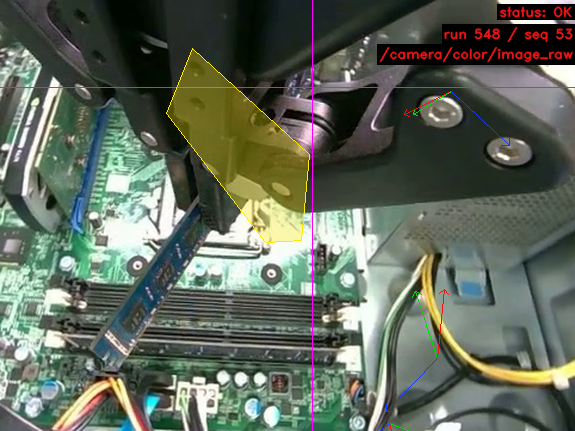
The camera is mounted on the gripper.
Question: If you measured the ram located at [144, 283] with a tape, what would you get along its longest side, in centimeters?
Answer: It measures roughly 5.5 centimeters.

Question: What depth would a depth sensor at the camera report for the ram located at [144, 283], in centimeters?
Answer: 15.0 centimeters or so.

